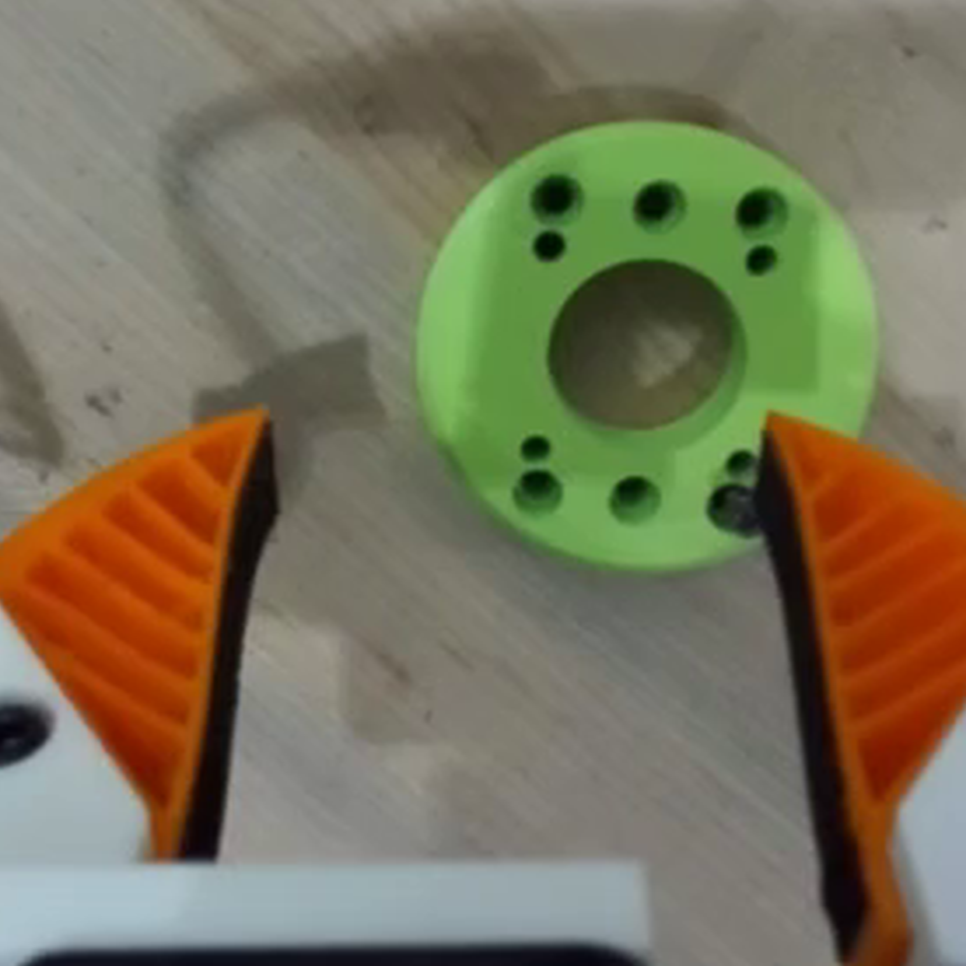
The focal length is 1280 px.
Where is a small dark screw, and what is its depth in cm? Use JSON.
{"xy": [1, 733], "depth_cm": 12.0}
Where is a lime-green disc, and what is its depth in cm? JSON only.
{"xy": [642, 190], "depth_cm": 24.4}
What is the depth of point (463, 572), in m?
0.280
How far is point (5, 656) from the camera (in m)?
0.126
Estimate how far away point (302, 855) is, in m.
0.297
